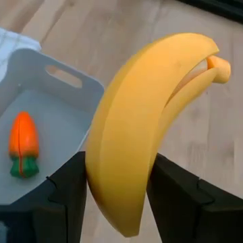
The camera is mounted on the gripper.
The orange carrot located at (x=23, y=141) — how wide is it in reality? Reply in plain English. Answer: The width across the orange carrot located at (x=23, y=141) works out to 3.5 centimetres.
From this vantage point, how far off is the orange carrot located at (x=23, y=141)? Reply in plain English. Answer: The orange carrot located at (x=23, y=141) lies at roughly 26.9 centimetres from the camera.
